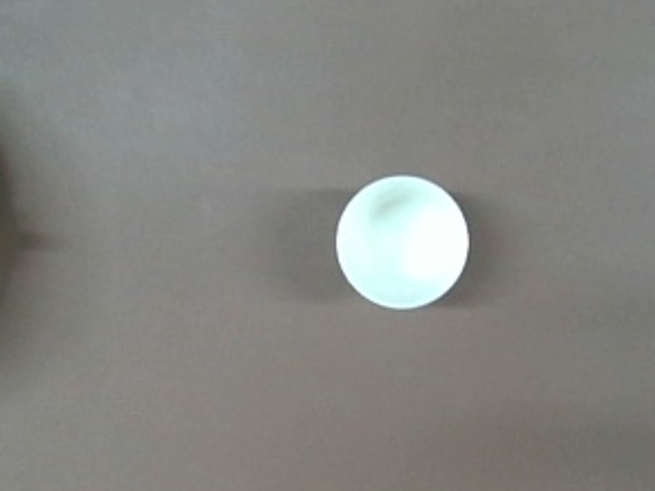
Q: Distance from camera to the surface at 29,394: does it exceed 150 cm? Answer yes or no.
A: No
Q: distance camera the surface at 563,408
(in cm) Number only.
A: 59
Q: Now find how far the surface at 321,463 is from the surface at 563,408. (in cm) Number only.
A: 18
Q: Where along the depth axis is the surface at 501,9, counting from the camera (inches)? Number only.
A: 23
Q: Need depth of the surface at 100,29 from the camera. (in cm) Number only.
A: 59
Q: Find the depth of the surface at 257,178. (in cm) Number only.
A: 59
